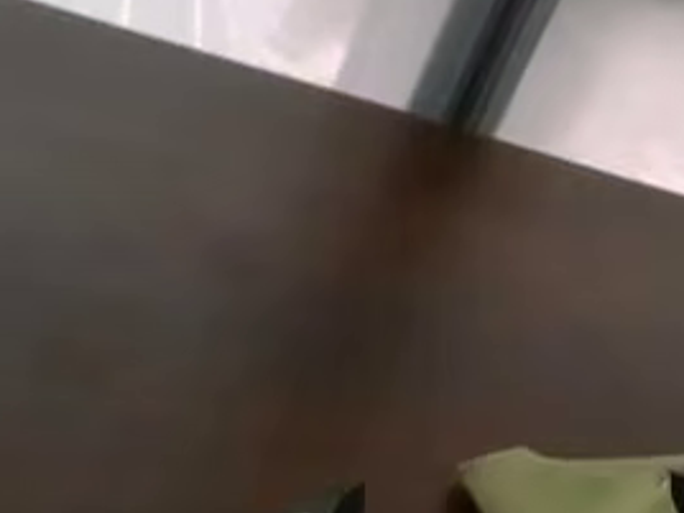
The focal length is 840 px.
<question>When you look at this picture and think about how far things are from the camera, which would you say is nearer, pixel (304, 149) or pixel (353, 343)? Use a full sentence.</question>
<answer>When pixel (304, 149) and pixel (353, 343) are compared by distance to the camera, the closer is pixel (353, 343).</answer>
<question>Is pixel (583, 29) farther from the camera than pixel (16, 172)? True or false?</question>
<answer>true</answer>
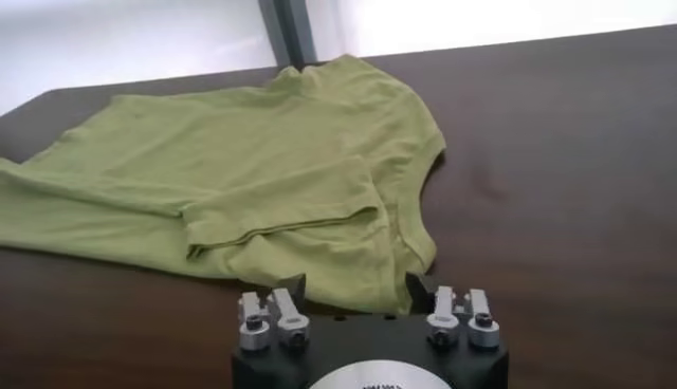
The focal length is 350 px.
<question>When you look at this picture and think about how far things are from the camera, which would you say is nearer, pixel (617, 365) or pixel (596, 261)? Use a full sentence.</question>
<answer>When pixel (617, 365) and pixel (596, 261) are compared by distance to the camera, the closer is pixel (617, 365).</answer>
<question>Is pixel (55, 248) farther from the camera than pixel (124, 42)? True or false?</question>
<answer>false</answer>
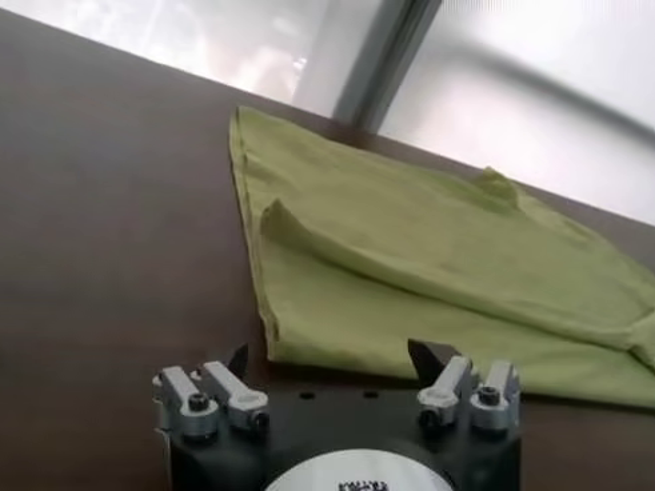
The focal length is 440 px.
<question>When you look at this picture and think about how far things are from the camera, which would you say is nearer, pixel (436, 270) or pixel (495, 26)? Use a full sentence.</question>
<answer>When pixel (436, 270) and pixel (495, 26) are compared by distance to the camera, the closer is pixel (436, 270).</answer>
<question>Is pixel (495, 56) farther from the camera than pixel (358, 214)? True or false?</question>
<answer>true</answer>
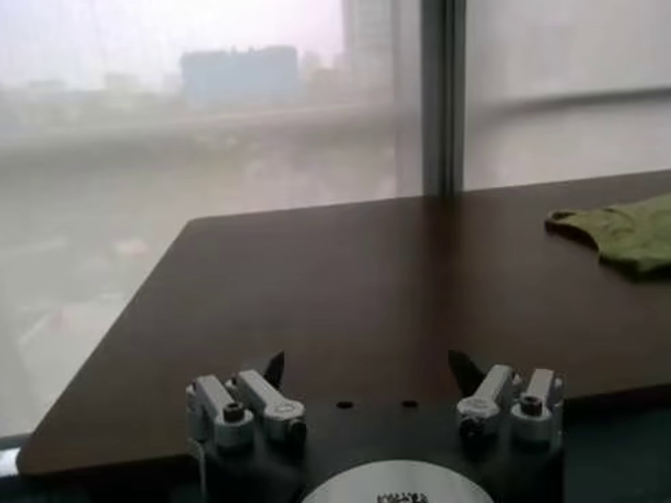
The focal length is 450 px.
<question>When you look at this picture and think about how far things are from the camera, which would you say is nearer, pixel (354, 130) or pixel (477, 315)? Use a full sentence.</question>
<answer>When pixel (354, 130) and pixel (477, 315) are compared by distance to the camera, the closer is pixel (477, 315).</answer>
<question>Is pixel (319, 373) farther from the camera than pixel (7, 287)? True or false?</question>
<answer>false</answer>
